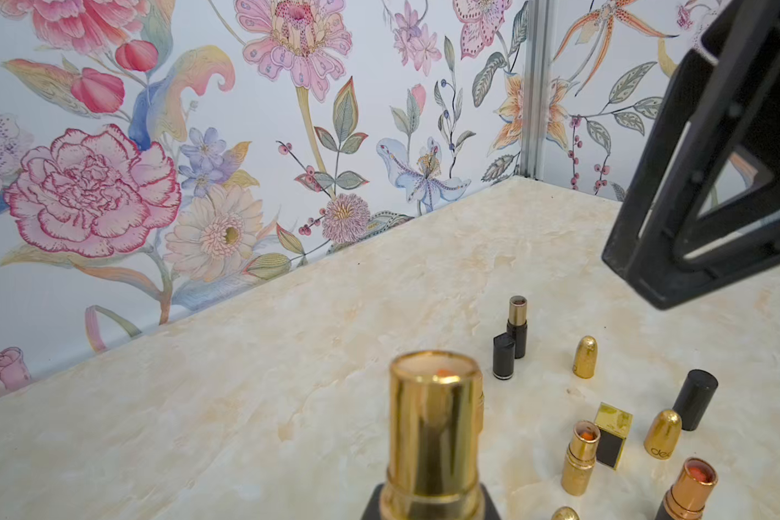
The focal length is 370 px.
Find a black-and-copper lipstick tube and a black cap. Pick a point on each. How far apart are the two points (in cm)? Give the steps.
Black-and-copper lipstick tube: at (680, 514), depth ~ 22.5 cm
Black cap: at (504, 341), depth ~ 35.5 cm
Offset across the image ~ 11.6 cm
Depth offset = 35.5 - 22.5 = 13.0 cm
Total distance = sqrt(offset across the image**2 + depth offset**2) = sqrt(11.6**2 + 13.0**2) = 17.4 cm
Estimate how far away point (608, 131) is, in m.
0.72
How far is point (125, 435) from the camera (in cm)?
34.6
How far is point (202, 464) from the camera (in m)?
0.32
